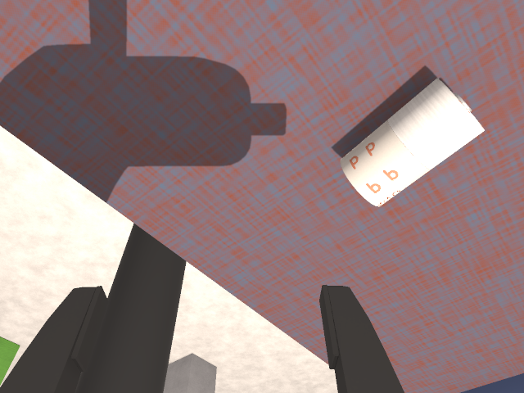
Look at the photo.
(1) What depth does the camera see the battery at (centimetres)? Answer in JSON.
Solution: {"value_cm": 18.0}
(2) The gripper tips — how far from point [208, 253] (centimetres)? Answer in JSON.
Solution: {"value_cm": 14.0}
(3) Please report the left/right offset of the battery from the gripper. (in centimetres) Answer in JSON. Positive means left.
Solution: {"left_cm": -8.6}
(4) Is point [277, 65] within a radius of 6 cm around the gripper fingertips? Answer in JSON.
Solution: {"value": false}
